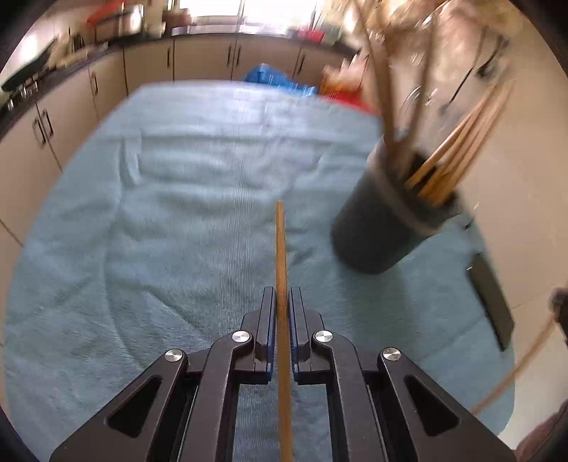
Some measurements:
### what is distance between the spot at pixel column 296, row 337 and the spot at pixel column 318, row 418
(Unit: m) Leave out the unit.
0.105

### What's the depth to the spot at pixel column 296, row 337? (Unit: m) Leave out the unit.
0.076

### Estimate the distance between the camera and the spot at pixel column 317, row 202. (Unit: m) Leave out the unit.
0.228

### Tell me which of the spot at pixel column 301, row 225 and the spot at pixel column 177, row 91 is more distant from the lens.
spot at pixel column 177, row 91

### Please tell me the depth of the spot at pixel column 328, row 249 as seen from the camera. (Unit: m) Leave out the unit.
0.199

### Depth to the spot at pixel column 214, row 156, please. (Unit: m) Leave out the unit.
0.234

### Checking: how far is the spot at pixel column 318, row 418 from my camera right now? (Unit: m) Leave out the unit.
0.117

